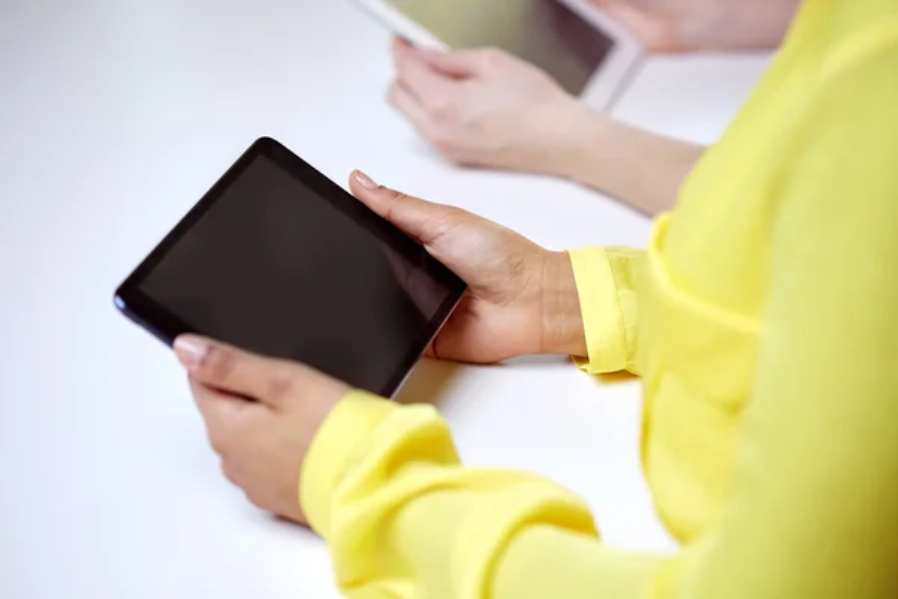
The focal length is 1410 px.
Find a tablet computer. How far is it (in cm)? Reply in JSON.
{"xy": [295, 276], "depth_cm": 83.3}
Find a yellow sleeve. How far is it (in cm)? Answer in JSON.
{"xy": [608, 306], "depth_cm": 88.2}
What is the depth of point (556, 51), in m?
1.086
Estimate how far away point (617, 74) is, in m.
1.080
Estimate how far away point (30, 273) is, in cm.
91.5
